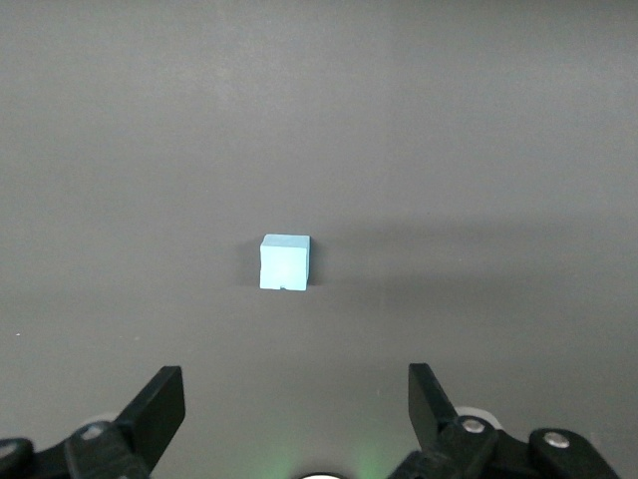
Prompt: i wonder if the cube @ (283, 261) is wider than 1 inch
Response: yes

